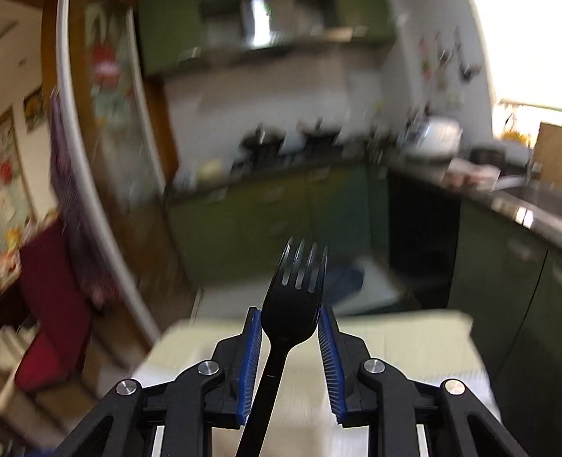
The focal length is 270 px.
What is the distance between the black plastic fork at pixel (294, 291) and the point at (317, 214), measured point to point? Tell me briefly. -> 1.61 meters
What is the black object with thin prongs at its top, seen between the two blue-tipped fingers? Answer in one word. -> Fork
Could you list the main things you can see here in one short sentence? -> I can see a black fork between blue-tipped gripper fingers, a pale table, green kitchen cabinets, pots on a stove, a range hood, a white appliance on the counter and a red chair.
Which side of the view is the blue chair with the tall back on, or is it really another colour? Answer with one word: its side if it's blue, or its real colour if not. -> Red
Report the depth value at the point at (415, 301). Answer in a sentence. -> Its depth is about 1.31 meters.
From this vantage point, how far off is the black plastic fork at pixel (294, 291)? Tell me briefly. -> 0.14 meters, roughly.
